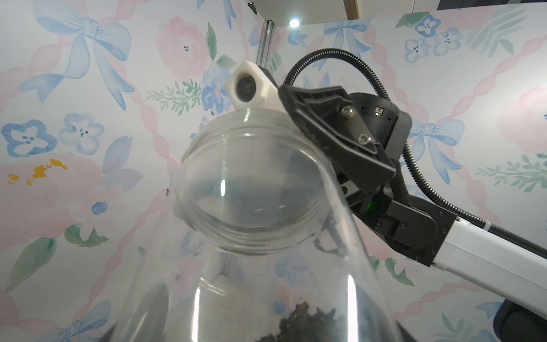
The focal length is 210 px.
- Pixel (173, 90) vs pixel (494, 283), which is nearer the lens?
(A) pixel (173, 90)
(B) pixel (494, 283)
- B
- Seen from the camera, which is farther off, pixel (484, 125) or pixel (32, 185)?
(A) pixel (32, 185)
(B) pixel (484, 125)
- B
- Estimate the camera's range to pixel (432, 333).
(A) 25.6 cm
(B) 59.6 cm
(C) 91.0 cm
(D) 39.0 cm
- B
- Camera distance of pixel (451, 334)?
(A) 57.9 cm
(B) 90.1 cm
- A
- What's the depth to pixel (418, 327)?
(A) 115.1 cm
(B) 61.0 cm
- B
